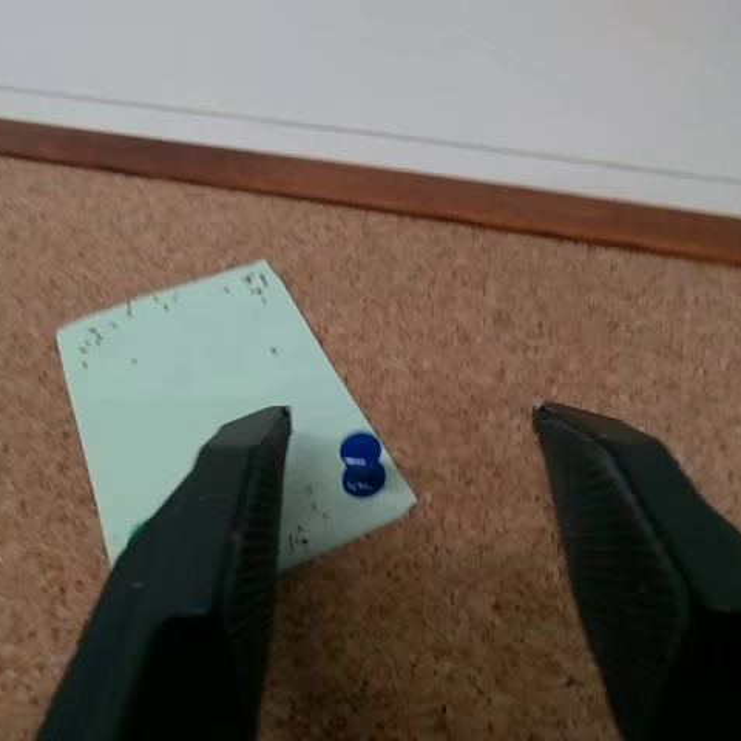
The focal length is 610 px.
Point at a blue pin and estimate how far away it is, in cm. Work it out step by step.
Location: (365, 474)
Edge pixels: (361, 432), (364, 496)
Apparent size = sqrt((364 - 361)^2 + (496 - 432)^2) = 64 px
Actual size: about 1.1 cm
Distance = focal length * actual size / apparent size = 610 * 1.1 / 64 = 10.5 cm
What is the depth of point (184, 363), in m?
0.131
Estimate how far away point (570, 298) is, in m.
0.140
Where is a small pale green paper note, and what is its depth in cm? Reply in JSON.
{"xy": [179, 362], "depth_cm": 13.1}
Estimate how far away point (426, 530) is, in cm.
10.4
